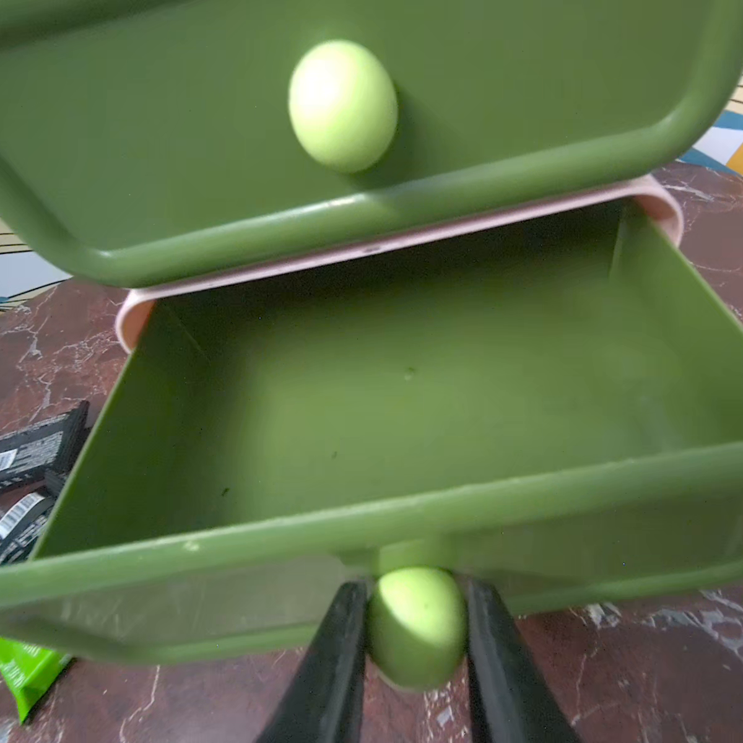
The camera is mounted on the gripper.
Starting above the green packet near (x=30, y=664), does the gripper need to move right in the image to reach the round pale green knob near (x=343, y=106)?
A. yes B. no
A. yes
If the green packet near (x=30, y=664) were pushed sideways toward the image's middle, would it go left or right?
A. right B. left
A. right
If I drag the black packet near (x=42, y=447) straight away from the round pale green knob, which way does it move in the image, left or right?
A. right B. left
B. left
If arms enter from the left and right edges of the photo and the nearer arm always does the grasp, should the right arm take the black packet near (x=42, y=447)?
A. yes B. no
B. no
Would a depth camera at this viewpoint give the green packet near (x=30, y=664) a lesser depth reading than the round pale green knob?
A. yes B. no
B. no
